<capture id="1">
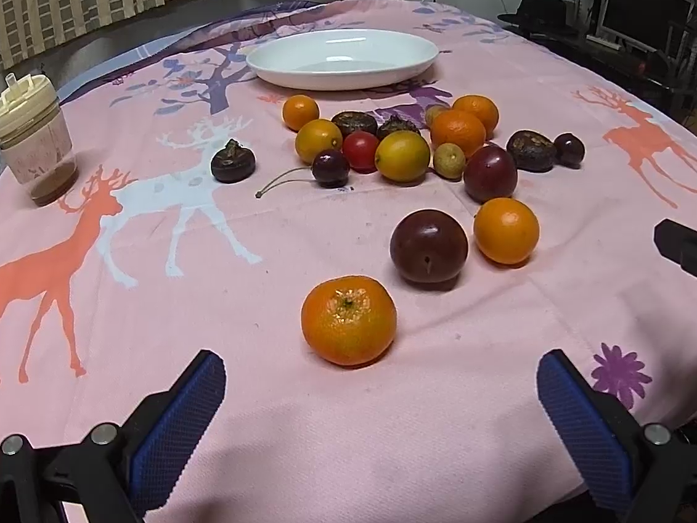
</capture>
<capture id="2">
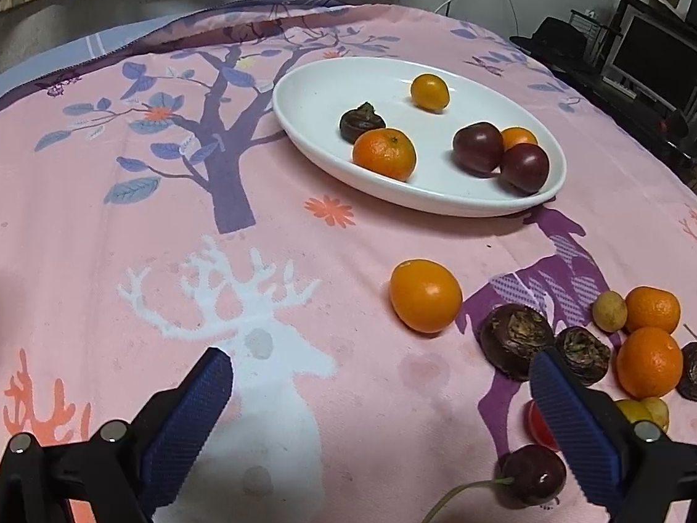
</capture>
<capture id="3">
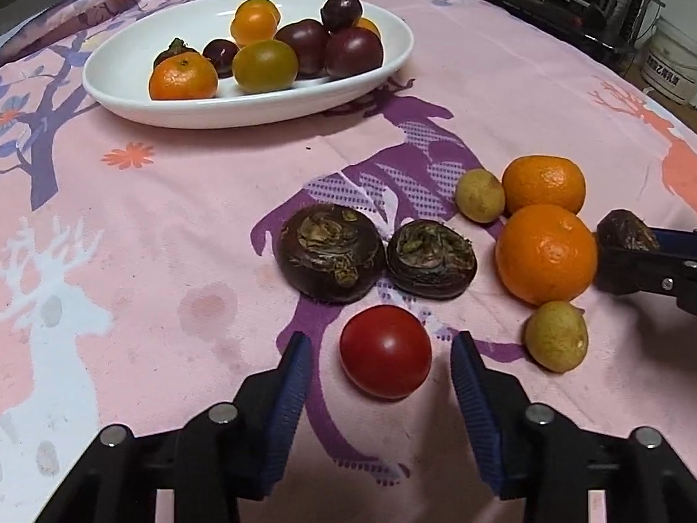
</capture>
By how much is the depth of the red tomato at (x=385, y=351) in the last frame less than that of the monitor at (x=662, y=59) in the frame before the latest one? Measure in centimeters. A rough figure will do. 93 cm.
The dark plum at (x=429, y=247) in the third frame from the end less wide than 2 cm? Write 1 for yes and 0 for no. 0
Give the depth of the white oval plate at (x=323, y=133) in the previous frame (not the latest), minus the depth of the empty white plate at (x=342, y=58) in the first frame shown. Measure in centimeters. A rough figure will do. -21 cm.
